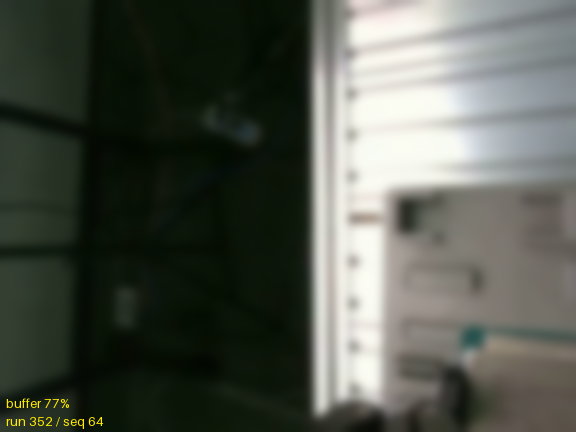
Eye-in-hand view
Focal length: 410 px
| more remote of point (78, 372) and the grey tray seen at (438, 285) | point (78, 372) |
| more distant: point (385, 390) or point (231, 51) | point (231, 51) |
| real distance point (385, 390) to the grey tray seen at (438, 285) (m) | 0.101 |
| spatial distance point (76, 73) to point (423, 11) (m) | 1.617 |
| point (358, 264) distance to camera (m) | 0.364 |
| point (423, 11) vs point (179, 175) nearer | point (423, 11) |
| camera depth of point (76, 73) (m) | 1.617 |
